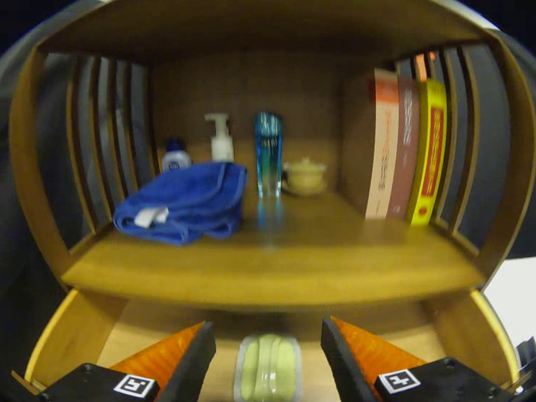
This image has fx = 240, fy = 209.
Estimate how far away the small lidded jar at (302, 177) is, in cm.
45.6
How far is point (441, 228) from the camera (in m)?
0.31
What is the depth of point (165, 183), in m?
0.34
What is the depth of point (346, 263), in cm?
26.1
